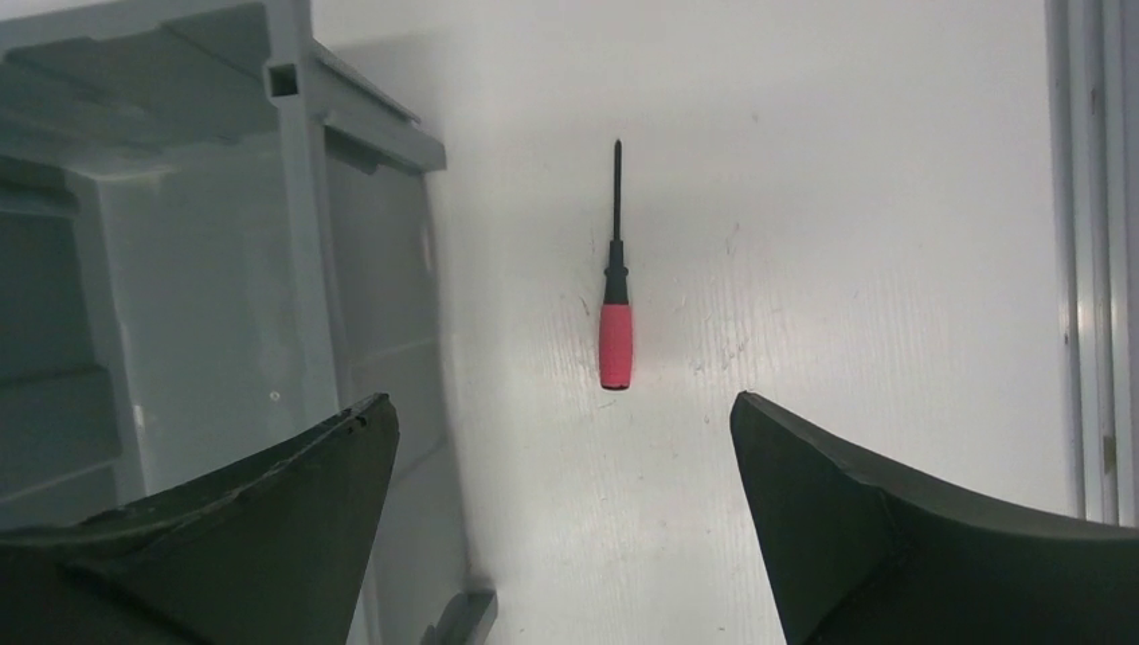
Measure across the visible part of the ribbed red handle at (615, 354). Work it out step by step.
Actual span ≈ 5.4 cm
Edge pixels: (615, 304), (615, 389)
Span in the image = 389 - 304 = 85 px
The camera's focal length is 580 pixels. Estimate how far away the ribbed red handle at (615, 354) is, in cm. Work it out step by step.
Distance from the camera = focal length · actual span / span in the image = 580 · 5.4 / 85 = 36.8 cm
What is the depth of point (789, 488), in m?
0.107
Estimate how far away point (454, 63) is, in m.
0.386
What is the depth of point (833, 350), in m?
0.371
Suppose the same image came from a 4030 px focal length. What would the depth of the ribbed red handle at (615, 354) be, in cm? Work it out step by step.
Distance from the camera = focal length · actual span / span in the image = 4030 · 5.4 / 85 = 256.0 cm
